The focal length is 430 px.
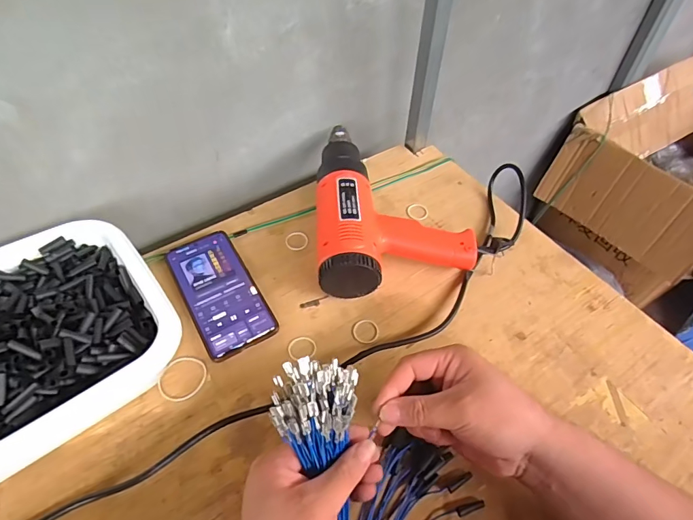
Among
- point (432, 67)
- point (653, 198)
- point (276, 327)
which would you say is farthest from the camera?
point (653, 198)

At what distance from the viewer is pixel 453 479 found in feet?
1.262

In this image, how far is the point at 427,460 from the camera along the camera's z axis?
38.8 centimetres

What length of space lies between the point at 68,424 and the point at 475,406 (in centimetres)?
32.7

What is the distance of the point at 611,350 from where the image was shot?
0.469 m

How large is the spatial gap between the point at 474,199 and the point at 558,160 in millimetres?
748

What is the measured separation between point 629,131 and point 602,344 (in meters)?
1.105

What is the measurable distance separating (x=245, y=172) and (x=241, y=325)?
25.4cm

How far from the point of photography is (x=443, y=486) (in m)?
0.383

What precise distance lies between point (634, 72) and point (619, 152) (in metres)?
0.338

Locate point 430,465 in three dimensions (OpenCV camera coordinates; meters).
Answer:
(0.076, 0.186, 0.386)

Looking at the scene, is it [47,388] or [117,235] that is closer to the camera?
[47,388]

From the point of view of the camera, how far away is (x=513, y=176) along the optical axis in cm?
119.4

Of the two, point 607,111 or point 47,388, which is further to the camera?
point 607,111

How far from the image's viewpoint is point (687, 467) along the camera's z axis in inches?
15.41

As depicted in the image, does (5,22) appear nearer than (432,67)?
Yes

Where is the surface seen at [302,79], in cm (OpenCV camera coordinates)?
(-5.9, -24.9, 59.6)

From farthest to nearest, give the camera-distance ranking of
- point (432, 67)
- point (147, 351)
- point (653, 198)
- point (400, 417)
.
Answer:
point (653, 198) > point (432, 67) > point (147, 351) > point (400, 417)

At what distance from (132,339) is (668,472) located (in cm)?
51.3

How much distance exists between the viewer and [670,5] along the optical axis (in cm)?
115.4

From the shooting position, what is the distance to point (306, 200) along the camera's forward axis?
618 mm

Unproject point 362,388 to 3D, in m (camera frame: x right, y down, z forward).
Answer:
(0.017, 0.137, 0.460)

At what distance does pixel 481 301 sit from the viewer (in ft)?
1.655
